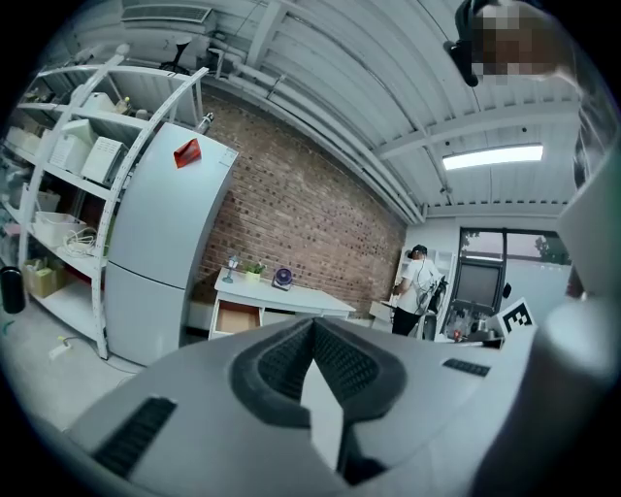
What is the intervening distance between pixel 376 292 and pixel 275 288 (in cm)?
203.6

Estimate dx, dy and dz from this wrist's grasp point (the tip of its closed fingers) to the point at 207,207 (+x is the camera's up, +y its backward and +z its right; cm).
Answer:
(27.1, -55.1, -54.7)

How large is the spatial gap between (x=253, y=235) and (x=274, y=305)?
0.719 metres

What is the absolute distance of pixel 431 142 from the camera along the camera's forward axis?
44.98 inches

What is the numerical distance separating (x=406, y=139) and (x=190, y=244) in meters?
2.331

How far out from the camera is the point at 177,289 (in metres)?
0.602

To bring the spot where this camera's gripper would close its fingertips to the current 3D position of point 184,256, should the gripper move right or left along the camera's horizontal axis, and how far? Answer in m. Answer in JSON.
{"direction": "left", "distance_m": 0.653}

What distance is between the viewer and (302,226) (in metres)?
1.619

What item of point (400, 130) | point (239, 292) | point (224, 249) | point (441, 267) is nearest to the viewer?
point (239, 292)

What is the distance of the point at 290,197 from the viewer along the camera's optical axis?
1.519m

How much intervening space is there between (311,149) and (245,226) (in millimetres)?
1236

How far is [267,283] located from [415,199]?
3109 mm

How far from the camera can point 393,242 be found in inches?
103.72

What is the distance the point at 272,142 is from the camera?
4.428ft

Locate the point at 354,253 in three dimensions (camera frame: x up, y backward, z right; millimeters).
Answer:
(-74, -2075, 643)

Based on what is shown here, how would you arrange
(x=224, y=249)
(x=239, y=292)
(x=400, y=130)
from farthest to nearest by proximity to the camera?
(x=400, y=130) > (x=224, y=249) > (x=239, y=292)

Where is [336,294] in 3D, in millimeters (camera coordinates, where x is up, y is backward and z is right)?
(-633, -1955, 357)

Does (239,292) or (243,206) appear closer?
(239,292)

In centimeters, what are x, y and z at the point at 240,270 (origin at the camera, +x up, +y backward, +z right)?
(-20.6, -131.7, -66.9)

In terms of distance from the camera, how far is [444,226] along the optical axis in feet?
7.391

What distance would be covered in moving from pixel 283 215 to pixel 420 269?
1.498m

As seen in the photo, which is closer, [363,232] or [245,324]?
[245,324]

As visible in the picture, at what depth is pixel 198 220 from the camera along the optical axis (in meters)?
0.645

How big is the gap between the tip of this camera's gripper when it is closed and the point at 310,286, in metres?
1.670

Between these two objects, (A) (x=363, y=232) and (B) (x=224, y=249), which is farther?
(A) (x=363, y=232)

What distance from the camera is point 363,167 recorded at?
72.09 inches

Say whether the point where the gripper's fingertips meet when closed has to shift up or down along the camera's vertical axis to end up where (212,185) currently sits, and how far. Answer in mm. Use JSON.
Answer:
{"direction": "up", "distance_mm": 389}
